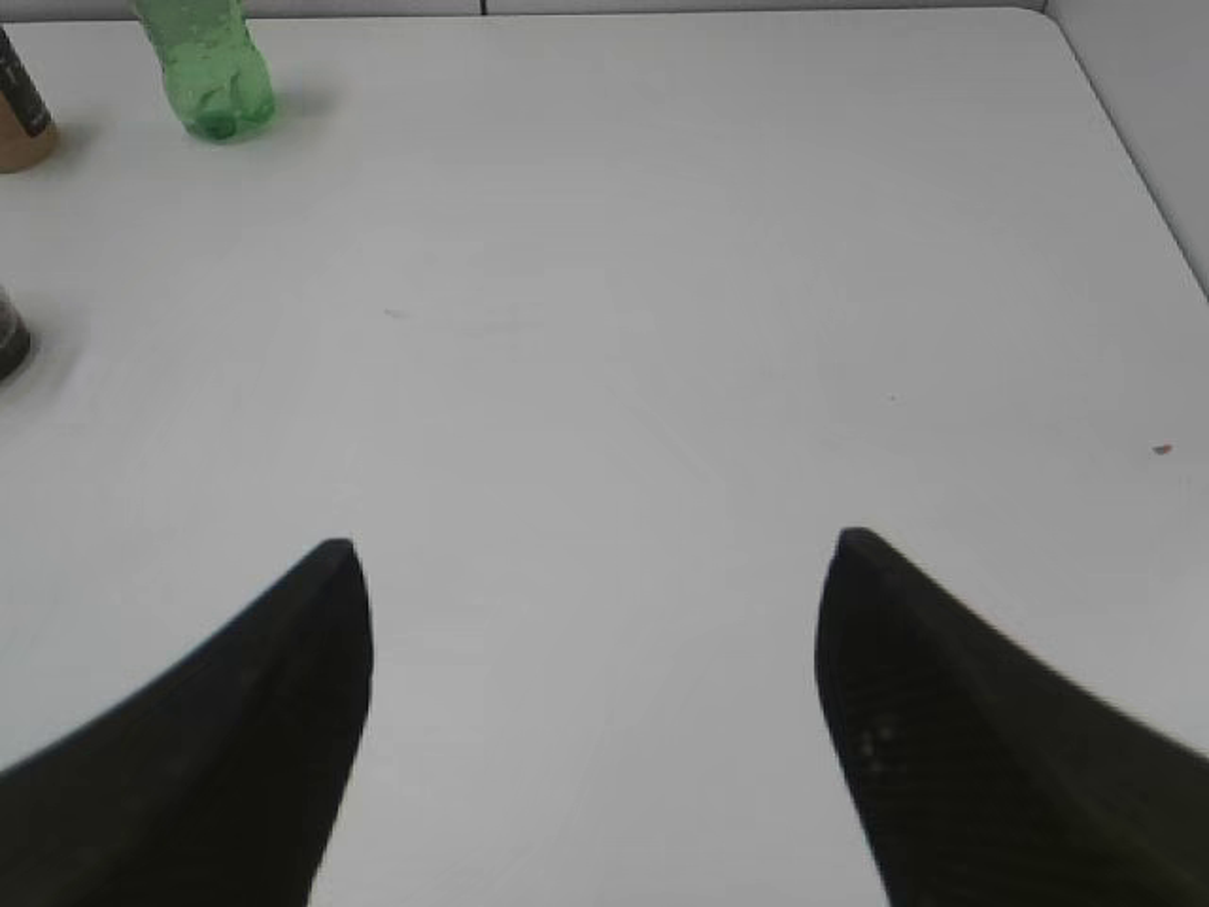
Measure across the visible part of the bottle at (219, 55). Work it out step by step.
Physical span ≈ 5.3 cm
Opposite edges: (162, 77), (252, 43)
Span in the image = sqrt((252 - 162)^2 + (77 - 43)^2) = 96 px
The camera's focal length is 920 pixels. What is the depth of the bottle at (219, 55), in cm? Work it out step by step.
Depth = focal length * physical span / span in the image = 920 * 5.3 / 96 = 50.8 cm
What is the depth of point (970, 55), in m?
0.591
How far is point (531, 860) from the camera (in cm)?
31.5
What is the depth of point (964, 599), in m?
0.367
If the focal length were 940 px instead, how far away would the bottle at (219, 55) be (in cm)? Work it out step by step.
Depth = focal length * physical span / span in the image = 940 * 5.3 / 96 = 51.9 cm
